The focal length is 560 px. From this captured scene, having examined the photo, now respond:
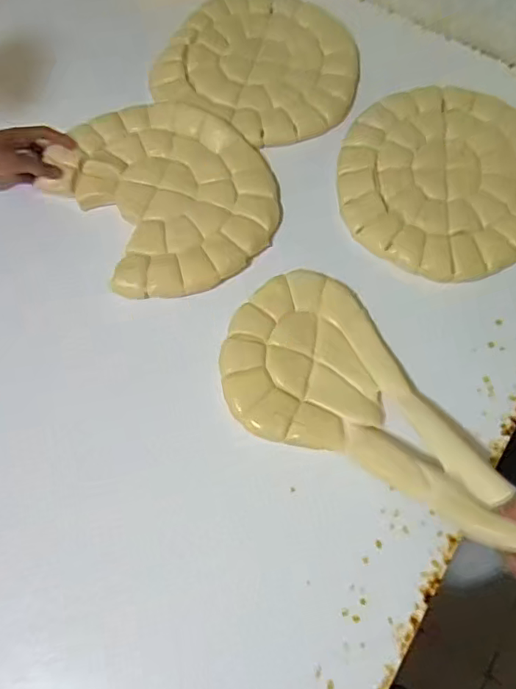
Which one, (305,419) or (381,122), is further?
(381,122)

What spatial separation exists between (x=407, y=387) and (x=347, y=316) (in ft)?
0.35

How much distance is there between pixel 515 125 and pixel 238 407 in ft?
1.82

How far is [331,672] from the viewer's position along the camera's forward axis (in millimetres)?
525

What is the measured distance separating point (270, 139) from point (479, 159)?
0.28 meters

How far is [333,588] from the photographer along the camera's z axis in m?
0.56

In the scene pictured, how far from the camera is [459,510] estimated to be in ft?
1.81

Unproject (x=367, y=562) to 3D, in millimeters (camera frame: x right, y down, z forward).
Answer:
(108, 215, 556)

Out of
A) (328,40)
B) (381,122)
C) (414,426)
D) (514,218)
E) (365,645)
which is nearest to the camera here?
(365,645)

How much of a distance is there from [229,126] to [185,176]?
0.342 ft

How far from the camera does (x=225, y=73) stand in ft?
2.67

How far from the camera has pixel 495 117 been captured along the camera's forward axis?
77.9cm

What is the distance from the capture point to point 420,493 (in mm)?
566

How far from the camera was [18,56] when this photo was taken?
3.215ft

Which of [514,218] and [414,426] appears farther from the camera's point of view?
[514,218]

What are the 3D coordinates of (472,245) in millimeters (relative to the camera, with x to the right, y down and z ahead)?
(264, -122, 689)

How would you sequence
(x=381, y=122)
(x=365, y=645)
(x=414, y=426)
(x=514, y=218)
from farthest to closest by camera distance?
(x=381, y=122)
(x=514, y=218)
(x=414, y=426)
(x=365, y=645)

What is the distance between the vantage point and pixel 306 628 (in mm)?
559

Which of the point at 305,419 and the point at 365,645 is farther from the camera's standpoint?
the point at 305,419

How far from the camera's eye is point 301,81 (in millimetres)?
809

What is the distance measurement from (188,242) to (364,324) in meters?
0.24

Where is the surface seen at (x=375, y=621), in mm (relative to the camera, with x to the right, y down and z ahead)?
(112, 264, 538)

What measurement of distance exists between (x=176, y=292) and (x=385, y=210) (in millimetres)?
284
